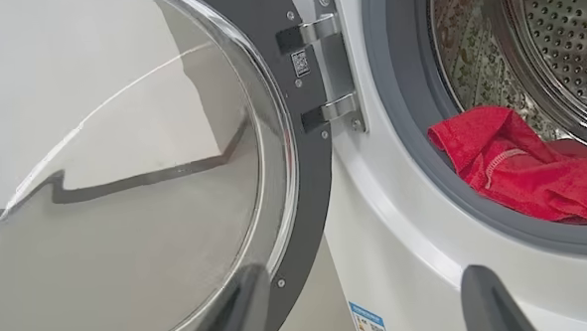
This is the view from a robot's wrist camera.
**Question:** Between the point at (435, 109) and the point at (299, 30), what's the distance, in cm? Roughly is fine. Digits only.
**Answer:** 14

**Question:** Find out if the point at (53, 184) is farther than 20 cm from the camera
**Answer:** Yep

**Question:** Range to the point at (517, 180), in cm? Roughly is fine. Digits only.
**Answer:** 40

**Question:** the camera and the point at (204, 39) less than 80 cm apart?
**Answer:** Yep

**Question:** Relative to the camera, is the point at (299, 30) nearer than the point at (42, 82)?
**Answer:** Nope

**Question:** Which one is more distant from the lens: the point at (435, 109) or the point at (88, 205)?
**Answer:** point at (435, 109)

